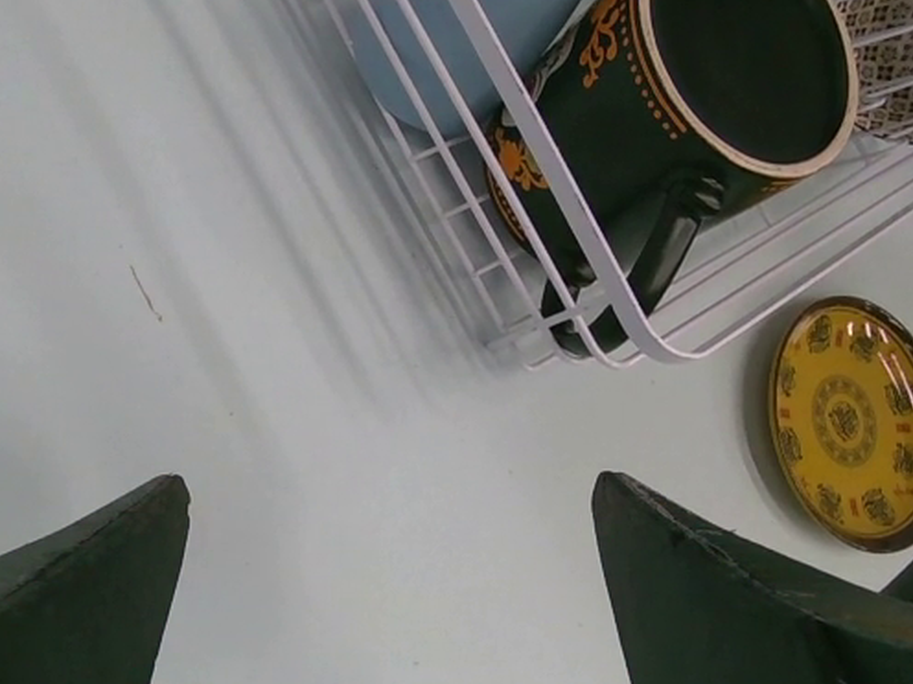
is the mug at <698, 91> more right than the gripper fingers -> yes
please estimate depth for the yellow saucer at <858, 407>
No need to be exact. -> 427 millimeters
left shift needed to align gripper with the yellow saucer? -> no
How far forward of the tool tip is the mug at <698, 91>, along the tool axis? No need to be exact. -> 155 millimeters
